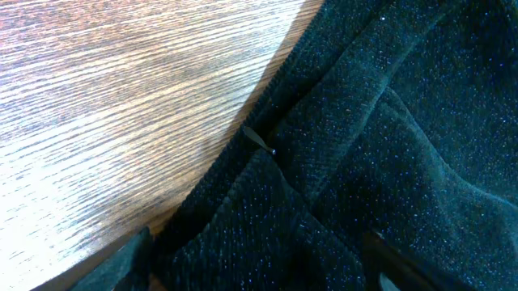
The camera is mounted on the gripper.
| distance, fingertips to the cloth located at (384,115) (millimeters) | 110 |
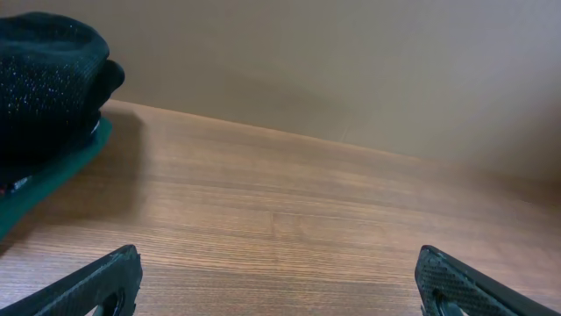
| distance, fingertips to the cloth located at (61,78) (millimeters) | 302 |
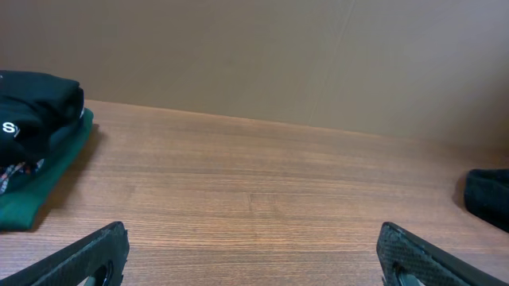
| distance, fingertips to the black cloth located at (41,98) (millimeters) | 380 |
